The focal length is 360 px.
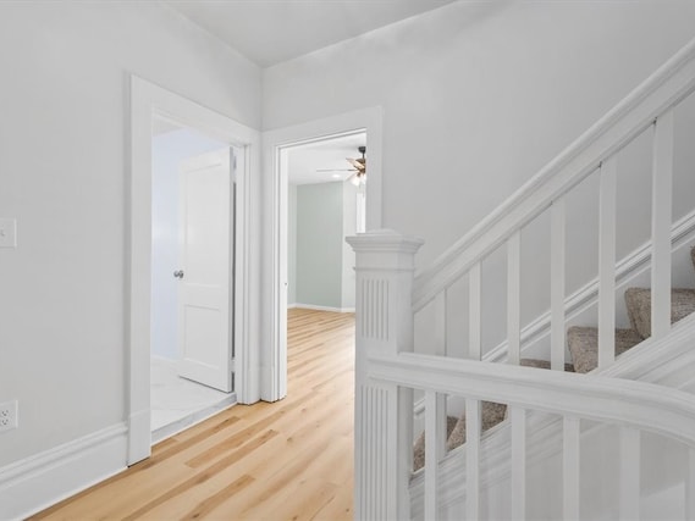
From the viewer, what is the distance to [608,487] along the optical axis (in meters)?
0.92

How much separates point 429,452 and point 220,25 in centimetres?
257

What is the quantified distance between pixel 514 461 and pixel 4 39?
7.80 ft

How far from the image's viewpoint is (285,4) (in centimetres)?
208

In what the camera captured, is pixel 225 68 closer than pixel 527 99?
No

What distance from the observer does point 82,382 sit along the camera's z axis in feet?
5.77

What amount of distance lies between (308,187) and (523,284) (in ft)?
19.6

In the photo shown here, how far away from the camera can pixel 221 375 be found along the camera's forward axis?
2.82m

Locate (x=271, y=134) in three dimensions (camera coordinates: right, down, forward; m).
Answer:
(-0.56, -0.93, 2.69)

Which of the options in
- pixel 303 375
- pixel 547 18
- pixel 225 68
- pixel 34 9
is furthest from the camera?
pixel 303 375

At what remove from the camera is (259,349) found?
280 cm

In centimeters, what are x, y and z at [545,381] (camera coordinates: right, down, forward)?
(46, 28, 85)

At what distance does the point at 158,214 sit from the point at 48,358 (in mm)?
2272

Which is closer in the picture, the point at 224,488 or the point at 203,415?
the point at 224,488

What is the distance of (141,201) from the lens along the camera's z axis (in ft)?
6.47

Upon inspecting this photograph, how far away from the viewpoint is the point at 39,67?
1593 mm

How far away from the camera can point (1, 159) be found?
1.49 metres

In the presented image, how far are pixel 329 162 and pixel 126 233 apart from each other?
13.4 ft

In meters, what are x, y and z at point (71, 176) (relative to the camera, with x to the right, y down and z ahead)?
(-1.30, -0.40, 1.71)

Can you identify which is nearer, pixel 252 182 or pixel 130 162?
pixel 130 162

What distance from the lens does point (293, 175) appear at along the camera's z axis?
6491 millimetres

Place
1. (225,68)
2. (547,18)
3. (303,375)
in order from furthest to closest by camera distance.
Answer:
(303,375)
(225,68)
(547,18)

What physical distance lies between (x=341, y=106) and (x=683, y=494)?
7.77 ft
